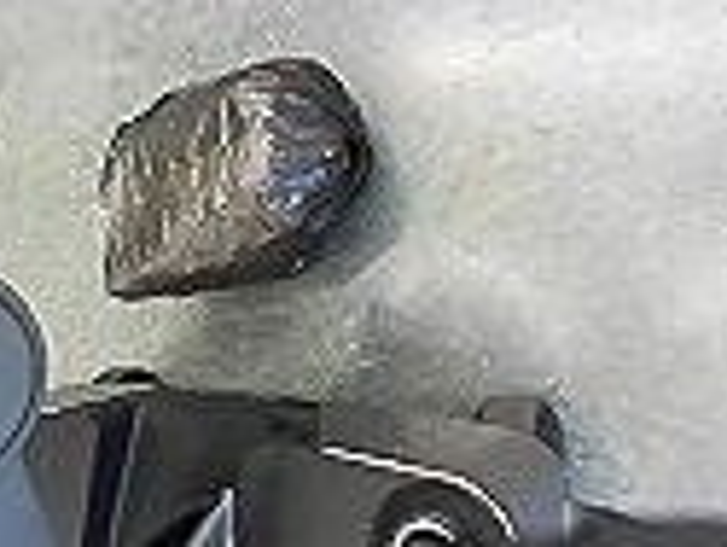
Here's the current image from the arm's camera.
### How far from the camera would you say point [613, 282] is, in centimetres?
57 cm.

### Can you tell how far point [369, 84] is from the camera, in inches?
28 in.

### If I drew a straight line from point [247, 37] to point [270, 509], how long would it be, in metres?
0.68 m.

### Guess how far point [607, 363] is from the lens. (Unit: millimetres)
571 mm.

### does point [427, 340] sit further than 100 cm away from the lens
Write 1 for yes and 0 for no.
0

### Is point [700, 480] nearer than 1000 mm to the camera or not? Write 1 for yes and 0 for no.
1

